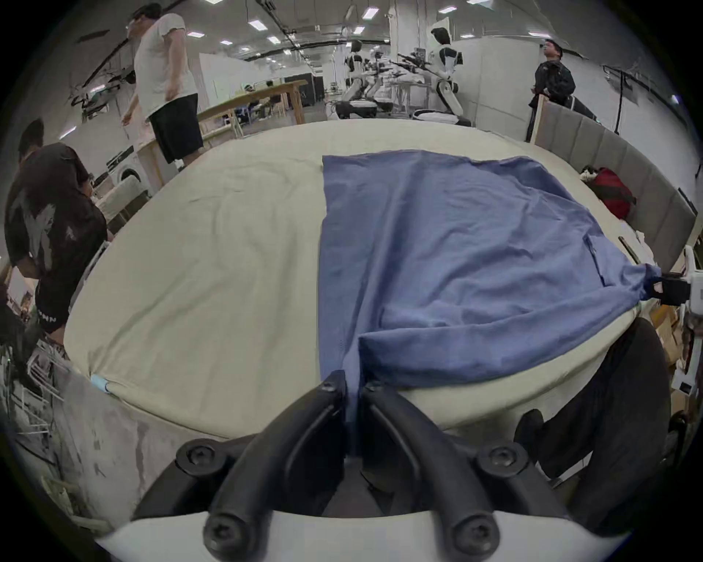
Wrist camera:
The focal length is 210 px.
Q: Which is at a greater distance from the camera, the surface at (377,229) or the surface at (322,374)?
A: The surface at (377,229)
Q: What is the depth value of the surface at (269,313)? I need it in centimeters. No need to be exact.
A: Around 18 centimeters
Q: How far is the surface at (322,374) located from the surface at (377,229)? I need it in centimeters. No need to be exact.
A: Around 16 centimeters
